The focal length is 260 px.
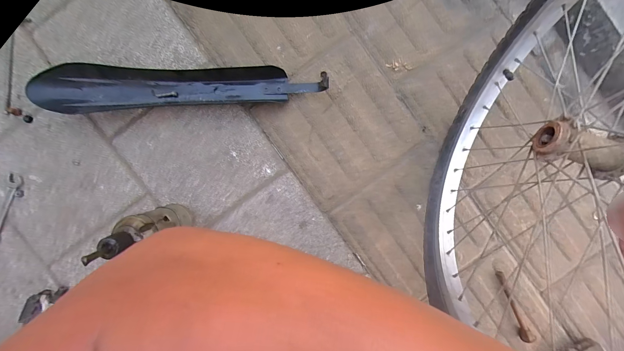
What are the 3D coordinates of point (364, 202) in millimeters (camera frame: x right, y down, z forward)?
(102, 53, 512)

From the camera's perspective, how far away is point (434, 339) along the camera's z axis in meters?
0.094

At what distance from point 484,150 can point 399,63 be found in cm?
23.7

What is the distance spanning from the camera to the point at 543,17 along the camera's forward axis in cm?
35.3

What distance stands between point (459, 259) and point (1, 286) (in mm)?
907

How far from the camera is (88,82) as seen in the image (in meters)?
0.461

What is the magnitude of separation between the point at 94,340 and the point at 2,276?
0.683 metres

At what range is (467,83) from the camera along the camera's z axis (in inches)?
19.78

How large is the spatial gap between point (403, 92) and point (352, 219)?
10.44 inches

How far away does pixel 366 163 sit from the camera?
0.511m

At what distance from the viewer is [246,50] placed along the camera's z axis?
1.616 feet

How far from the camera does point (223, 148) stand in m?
0.502

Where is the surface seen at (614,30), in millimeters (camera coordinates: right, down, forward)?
(526, -251, 457)

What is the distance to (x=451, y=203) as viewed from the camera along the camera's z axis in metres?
0.449

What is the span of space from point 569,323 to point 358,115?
0.586m

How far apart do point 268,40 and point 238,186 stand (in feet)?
0.926

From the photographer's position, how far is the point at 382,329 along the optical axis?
9.4cm

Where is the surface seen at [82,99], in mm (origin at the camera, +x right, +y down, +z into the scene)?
(-405, -134, 464)
